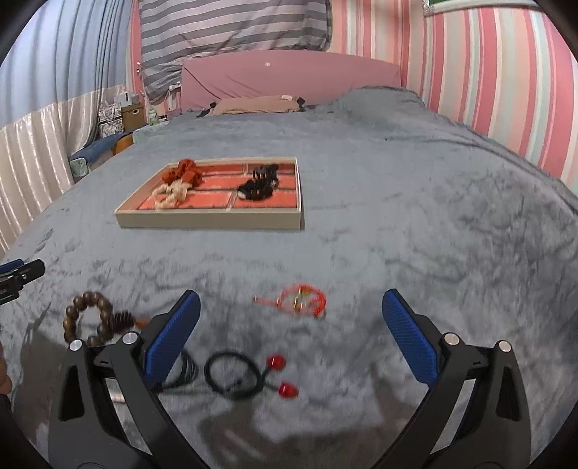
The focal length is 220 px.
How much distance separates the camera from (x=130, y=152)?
74.6 centimetres

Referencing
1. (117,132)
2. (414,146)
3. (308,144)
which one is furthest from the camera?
(117,132)

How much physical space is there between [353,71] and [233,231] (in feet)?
6.283

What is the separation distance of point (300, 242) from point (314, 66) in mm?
1846

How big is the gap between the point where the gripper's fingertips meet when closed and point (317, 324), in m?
0.101

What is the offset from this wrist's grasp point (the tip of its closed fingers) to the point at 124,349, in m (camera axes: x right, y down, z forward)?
(-0.059, 0.006, -0.075)

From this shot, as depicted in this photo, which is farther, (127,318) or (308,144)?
(308,144)

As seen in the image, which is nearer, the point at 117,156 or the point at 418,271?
the point at 418,271

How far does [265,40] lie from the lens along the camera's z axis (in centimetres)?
139.8

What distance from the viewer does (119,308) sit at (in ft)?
0.649

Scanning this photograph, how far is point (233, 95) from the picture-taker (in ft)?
5.306

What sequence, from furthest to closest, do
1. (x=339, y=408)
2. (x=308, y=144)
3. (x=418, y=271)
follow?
1. (x=308, y=144)
2. (x=418, y=271)
3. (x=339, y=408)

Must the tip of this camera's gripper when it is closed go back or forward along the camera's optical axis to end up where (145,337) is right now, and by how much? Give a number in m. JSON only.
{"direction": "back", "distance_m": 0.065}

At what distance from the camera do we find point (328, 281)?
252 millimetres

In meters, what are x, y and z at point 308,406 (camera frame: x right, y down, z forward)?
(0.016, 0.145, 0.141)

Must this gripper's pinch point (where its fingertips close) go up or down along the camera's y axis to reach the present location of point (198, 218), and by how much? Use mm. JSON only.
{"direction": "up", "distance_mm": 53}

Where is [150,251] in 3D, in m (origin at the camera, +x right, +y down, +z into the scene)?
(-0.200, 0.032, 0.279)

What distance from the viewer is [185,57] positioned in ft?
4.623

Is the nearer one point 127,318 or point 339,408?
point 339,408

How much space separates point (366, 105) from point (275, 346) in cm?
146.5

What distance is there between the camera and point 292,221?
12.48 inches

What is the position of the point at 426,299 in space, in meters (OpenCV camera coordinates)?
(0.165, 0.084, 0.222)

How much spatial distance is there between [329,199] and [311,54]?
5.827 feet

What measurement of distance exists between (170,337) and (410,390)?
0.661 feet

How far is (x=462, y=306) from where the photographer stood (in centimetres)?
20.7

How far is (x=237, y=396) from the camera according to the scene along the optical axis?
0.144 metres

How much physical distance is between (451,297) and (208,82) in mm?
2105
